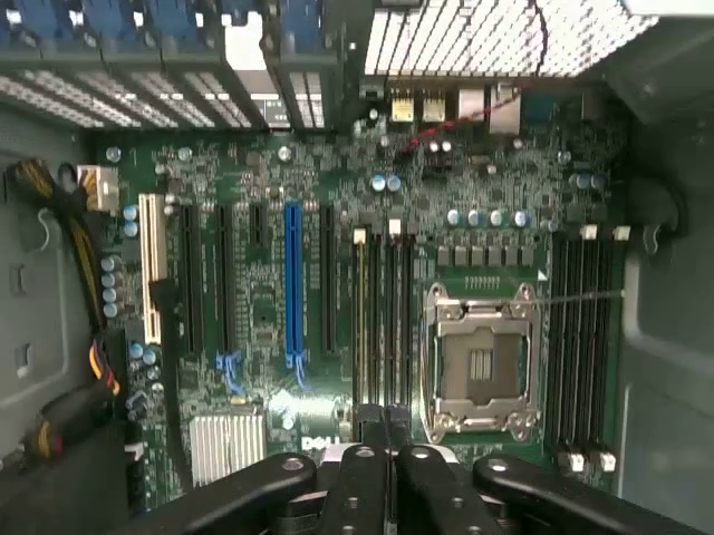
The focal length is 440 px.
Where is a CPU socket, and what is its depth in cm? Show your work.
Position in the image: (480, 357)
Edges: (480, 299), (480, 430)
Apparent size = 430 − 299 = 131 px
True size ≈ 8.4 cm
Depth = focal length × true size / apparent size = 440 × 8.4 / 131 = 28.2 cm
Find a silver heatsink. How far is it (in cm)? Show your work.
Position in the image: (227, 440)
Edges: (190, 451), (266, 446)
Apparent size = √((266 − 190)² + (451 − 446)²) = 76 px
True size ≈ 4.6 cm
Depth = focal length × true size / apparent size = 440 × 4.6 / 76 = 26.6 cm
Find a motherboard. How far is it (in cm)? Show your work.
Position in the image: (296, 281)
Edges: (105, 313), (617, 289)
Apparent size = √((617 − 105)² + (313 − 289)²) = 513 px
True size ≈ 31.5 cm
Depth = focal length × true size / apparent size = 440 × 31.5 / 513 = 27.0 cm
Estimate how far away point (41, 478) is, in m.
0.184
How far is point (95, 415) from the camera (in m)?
0.241
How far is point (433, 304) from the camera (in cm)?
27.2
